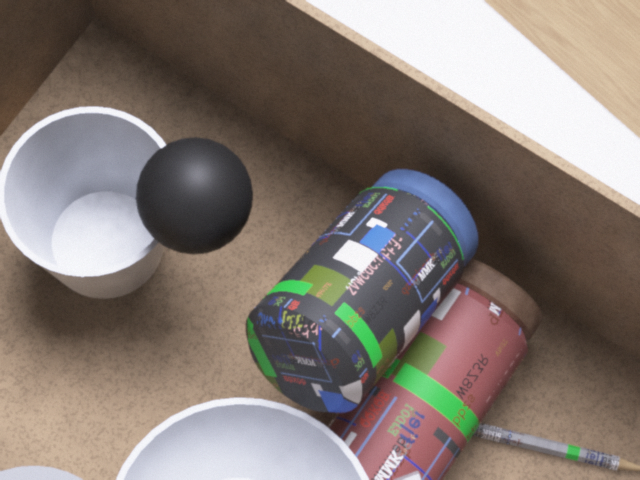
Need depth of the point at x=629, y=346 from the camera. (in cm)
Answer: about 90.6 cm
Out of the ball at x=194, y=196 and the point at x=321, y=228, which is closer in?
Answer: the ball at x=194, y=196
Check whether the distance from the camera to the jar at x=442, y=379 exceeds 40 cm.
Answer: yes
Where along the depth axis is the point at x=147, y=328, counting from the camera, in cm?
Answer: about 91.4 cm
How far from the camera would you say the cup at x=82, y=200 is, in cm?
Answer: about 93.3 cm
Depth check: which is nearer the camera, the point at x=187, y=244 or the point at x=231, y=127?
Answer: the point at x=187, y=244
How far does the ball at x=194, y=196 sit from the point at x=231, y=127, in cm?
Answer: about 16.3 cm
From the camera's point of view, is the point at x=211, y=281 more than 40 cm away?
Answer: yes
